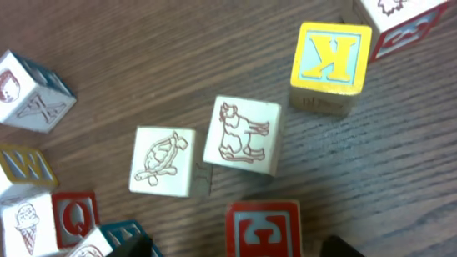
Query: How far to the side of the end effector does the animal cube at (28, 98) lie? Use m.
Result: 0.119 m left.
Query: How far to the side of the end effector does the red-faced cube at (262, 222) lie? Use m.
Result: 0.007 m right.
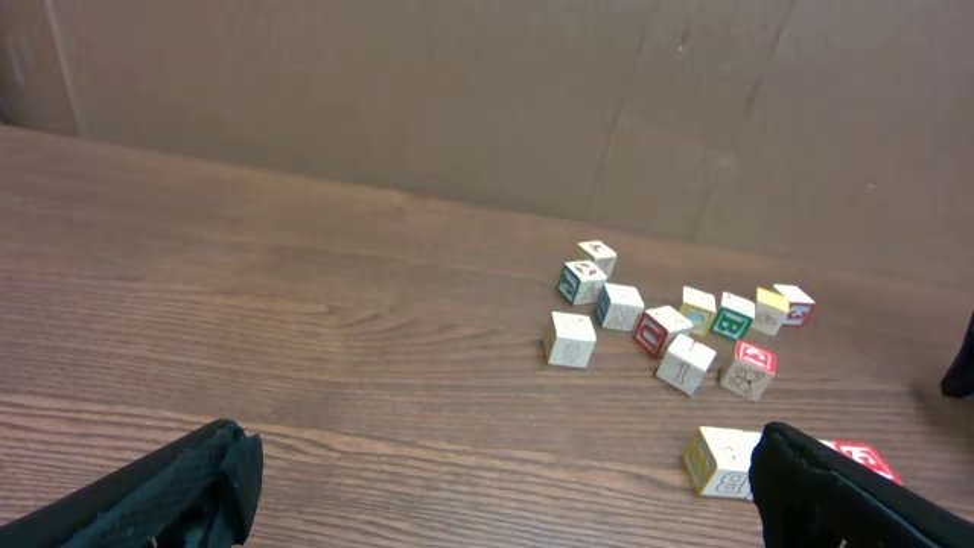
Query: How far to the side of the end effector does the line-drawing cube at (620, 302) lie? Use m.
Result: 0.110 m right.
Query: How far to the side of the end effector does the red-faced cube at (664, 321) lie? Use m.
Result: 0.142 m right.
